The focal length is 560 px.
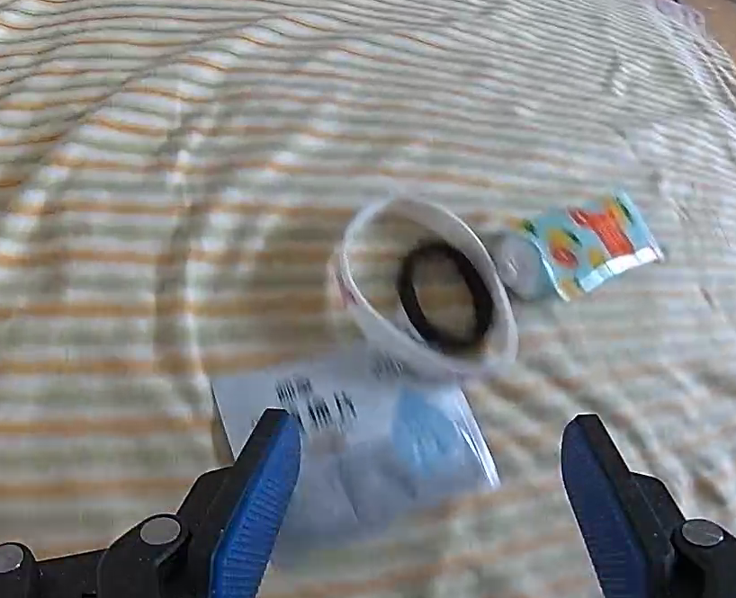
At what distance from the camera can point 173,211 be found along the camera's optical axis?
0.600 ft

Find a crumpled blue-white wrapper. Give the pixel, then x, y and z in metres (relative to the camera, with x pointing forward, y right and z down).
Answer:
(371, 462), at (0.164, 0.000, 0.050)

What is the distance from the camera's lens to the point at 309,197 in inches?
7.94

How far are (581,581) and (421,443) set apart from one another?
77 mm

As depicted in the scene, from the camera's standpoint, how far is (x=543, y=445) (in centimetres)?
18.3

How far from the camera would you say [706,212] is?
0.277 m

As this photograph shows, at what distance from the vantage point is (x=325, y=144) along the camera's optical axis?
21.4 cm

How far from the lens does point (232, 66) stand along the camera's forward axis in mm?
219

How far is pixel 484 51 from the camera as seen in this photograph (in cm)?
27.5

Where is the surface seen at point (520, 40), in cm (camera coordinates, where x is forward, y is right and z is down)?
(29.1, 8.7, -15.2)

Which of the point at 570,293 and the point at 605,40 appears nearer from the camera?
the point at 570,293

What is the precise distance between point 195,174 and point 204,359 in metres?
0.069

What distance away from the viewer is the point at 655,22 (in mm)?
381

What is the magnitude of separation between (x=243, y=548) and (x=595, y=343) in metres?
0.168

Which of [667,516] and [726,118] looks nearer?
[667,516]

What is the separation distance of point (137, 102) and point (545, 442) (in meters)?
0.201

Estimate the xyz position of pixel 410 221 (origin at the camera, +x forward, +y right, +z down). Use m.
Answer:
(0.208, 0.016, -0.029)
